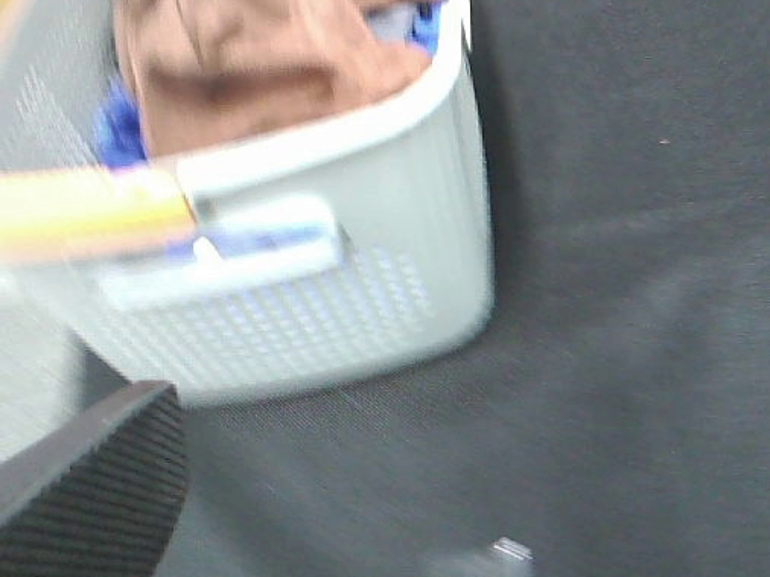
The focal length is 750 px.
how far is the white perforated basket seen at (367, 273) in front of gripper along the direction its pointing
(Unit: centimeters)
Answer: ~24.0 cm.
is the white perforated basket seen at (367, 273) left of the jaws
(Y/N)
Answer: Y.
